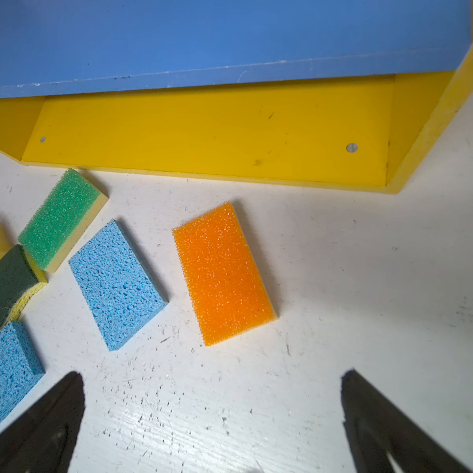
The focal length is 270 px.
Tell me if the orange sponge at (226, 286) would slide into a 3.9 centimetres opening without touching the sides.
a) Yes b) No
b
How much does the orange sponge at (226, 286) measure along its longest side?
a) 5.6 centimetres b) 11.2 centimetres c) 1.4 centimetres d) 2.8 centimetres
b
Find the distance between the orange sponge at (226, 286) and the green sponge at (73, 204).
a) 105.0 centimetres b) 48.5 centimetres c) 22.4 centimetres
c
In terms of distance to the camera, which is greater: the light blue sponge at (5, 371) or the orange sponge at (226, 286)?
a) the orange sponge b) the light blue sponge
b
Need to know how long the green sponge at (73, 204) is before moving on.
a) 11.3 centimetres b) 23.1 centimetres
a
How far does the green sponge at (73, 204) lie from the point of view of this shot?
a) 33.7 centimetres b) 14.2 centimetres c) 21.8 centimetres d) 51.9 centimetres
a
